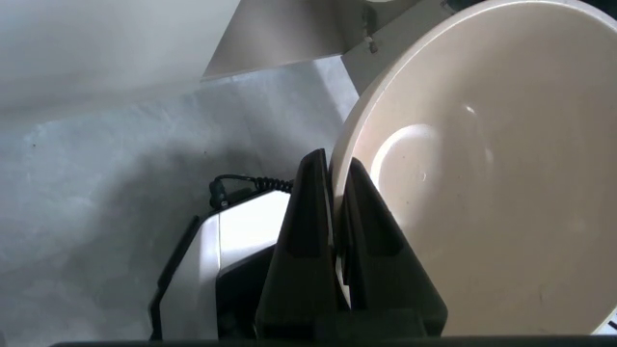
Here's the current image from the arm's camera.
<question>Which is farther from the spot the photo was taken from, pixel x=194, y=36 or pixel x=205, y=251? Answer in a sentence.</question>
<answer>That would be pixel x=205, y=251.</answer>
<question>Guess how far pixel x=266, y=44 is from the lens. [meters] Round it. Answer in a sentence.</question>
<answer>That's 0.68 m.</answer>
<question>Distance of pixel x=87, y=207 from the lens, in meters? Round it. Answer in a sentence.</question>
<answer>I'd say 0.60 m.</answer>
<question>Which one is deeper in the image, pixel x=160, y=144 or pixel x=195, y=321? Tell me briefly.</question>
<answer>Pixel x=160, y=144, I'd say.</answer>
